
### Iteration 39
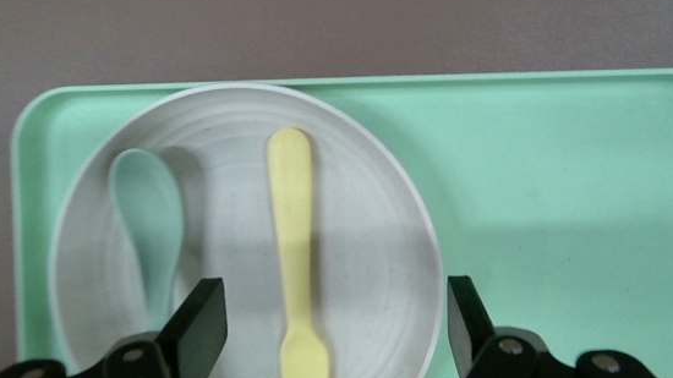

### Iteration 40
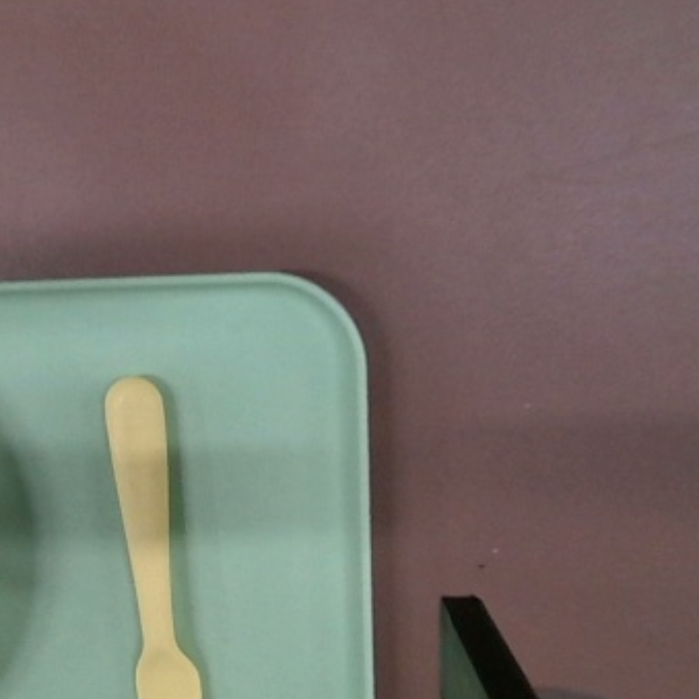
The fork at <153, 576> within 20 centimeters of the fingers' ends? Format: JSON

{"result": true}

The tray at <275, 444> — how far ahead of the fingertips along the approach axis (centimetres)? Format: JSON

{"result_cm": 13.2}

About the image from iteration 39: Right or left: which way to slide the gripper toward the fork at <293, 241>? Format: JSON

{"result": "left"}

